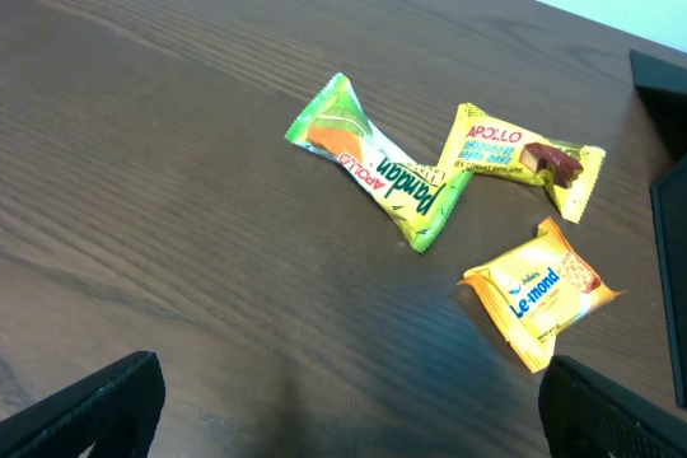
**Question:** If the green packet at x=415, y=190 were shoved straight away from the yellow packet at x=540, y=288, which way would it slide in the camera's view, right or left?
**Answer:** Left

**Question:** Someone meant to say 'the left one' of the green packet at x=415, y=190 and the yellow packet at x=540, y=288, as the camera sees them, but said 'the right one' by mistake. Which did they intend, the green packet at x=415, y=190 or the yellow packet at x=540, y=288?
**Answer:** The green packet

**Question:** With y pointing up, when moving the mouse from the yellow packet at x=540, y=288 to the green packet at x=415, y=190, is the vertical offset positive or negative?
**Answer:** Positive

